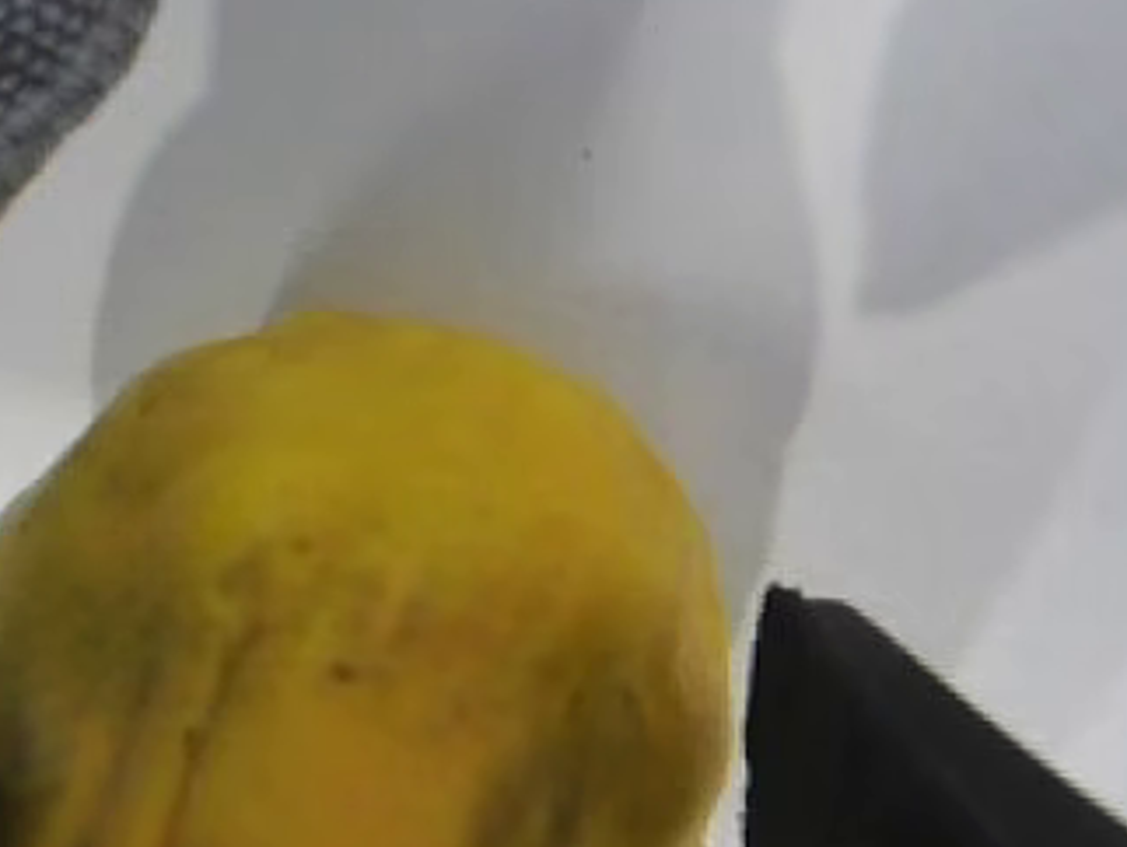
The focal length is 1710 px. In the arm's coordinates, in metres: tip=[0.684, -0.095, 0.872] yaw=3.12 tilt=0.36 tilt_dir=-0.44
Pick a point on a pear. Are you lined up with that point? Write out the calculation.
Pear: pixel (341, 778)
Spot straight below the gripper: (330, 719)
Error right in the picture ≈ 0.005 m
Error up in the picture ≈ 0.004 m
Picture right, in the arm's axes = (cos(yaw), sin(yaw)) = (cos(3.12), sin(3.12)) = (-1.000, 0.022)
Picture up, in the arm's axes = (-sin(yaw), cos(yaw)) = (-0.022, -1.000)
Move = error right × picture right + error up × picture up = 0.005 × (-1.000, 0.022) + 0.004 × (-0.022, -1.000) = (-0.005, -0.004) m
New position = tip + move = (0.684, -0.095) + (-0.005, -0.004) = (0.679, -0.099) m
Distance to move = √((-0.005)² + (-0.004)²) = 0.006 m
Lined up (within 0.02 m)? 0.006 < 0.02, so yes
